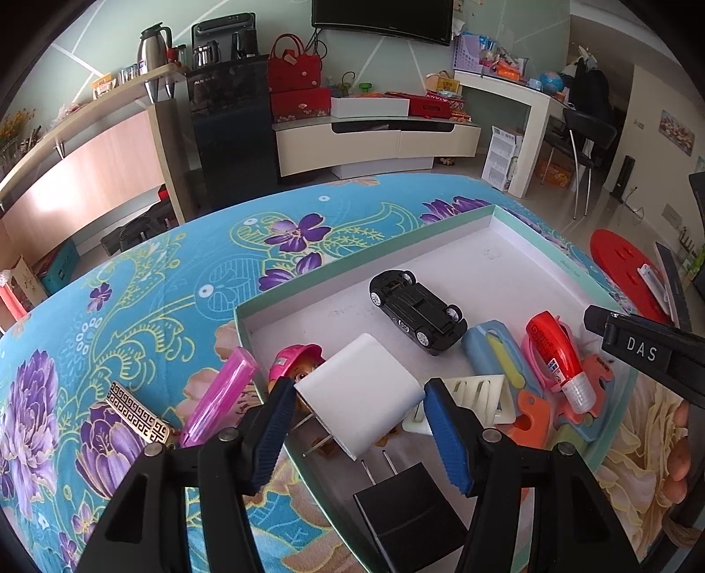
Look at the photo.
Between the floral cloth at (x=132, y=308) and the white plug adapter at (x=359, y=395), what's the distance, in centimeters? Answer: Approximately 24.4 centimeters.
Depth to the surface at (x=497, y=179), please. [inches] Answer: The surface at (x=497, y=179) sits about 55.7 inches away.
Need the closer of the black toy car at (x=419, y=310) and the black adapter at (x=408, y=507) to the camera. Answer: The black adapter sits closer.
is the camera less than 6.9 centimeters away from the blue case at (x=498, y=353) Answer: No
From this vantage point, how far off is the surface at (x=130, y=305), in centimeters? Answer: The depth is 20.0 centimeters.
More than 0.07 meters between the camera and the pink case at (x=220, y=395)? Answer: Yes
